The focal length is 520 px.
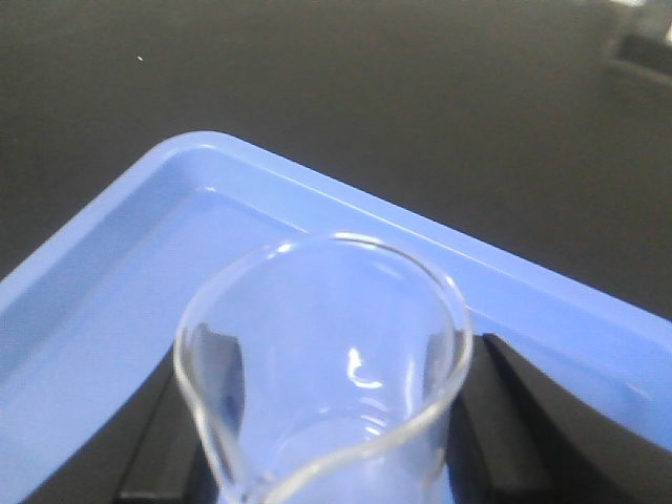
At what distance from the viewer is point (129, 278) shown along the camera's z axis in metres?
0.301

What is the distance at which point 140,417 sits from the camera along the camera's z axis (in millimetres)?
83

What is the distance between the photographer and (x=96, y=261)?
28.9cm

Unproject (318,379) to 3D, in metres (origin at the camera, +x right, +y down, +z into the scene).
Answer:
(-0.004, 0.036, 0.131)

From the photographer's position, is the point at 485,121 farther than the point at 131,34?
No

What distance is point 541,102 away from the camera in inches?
16.00

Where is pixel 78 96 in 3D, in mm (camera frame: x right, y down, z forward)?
(-197, -107, 404)

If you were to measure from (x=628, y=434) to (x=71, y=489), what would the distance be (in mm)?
77

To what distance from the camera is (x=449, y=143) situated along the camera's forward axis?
1.227ft

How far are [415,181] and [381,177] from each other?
0.074ft

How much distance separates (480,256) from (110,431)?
22.6 cm

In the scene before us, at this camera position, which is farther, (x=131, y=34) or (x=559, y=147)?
(x=131, y=34)

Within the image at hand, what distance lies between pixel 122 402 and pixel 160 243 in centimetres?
9.7

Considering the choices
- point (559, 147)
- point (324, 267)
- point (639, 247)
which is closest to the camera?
point (324, 267)

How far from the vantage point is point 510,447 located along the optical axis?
8.3cm

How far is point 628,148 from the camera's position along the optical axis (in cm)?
37.6

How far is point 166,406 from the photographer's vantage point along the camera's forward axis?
86mm

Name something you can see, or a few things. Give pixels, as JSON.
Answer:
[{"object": "beaker", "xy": [319, 315]}]
